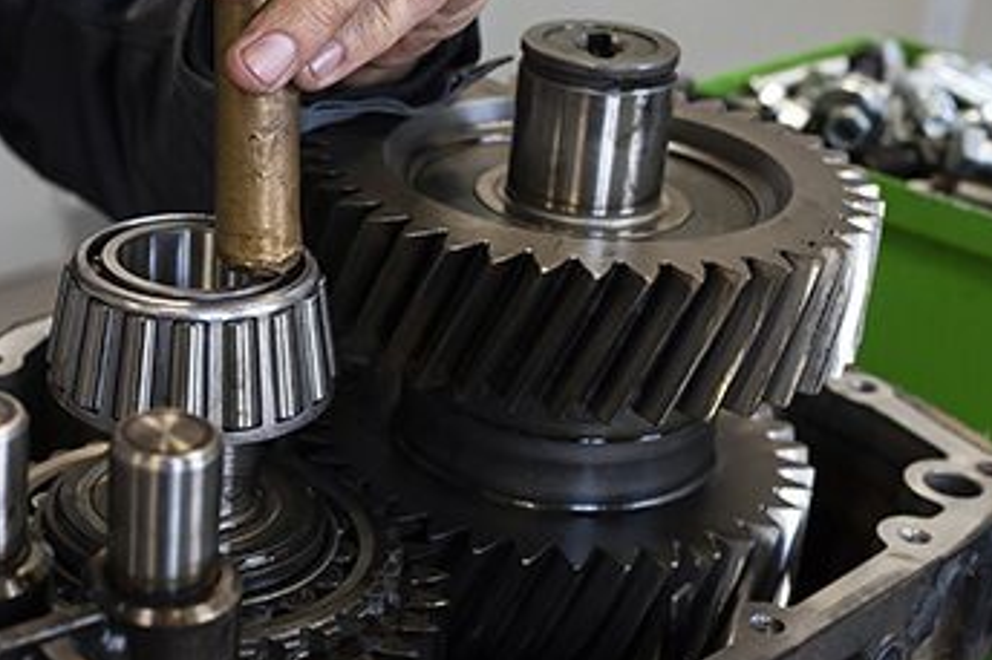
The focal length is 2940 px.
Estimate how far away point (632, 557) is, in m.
1.063
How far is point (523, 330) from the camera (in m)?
1.046
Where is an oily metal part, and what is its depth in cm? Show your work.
Position in the image: (592, 283)
Edge pixels: (315, 249), (869, 283)
Size in the image = sqrt((869 - 315)^2 + (283 - 249)^2) = 555 px
Actual size: about 20.0 cm
Distance = focal length * actual size / size in the image = 2940 * 20.0 / 555 = 105.9 cm
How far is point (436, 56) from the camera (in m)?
1.225
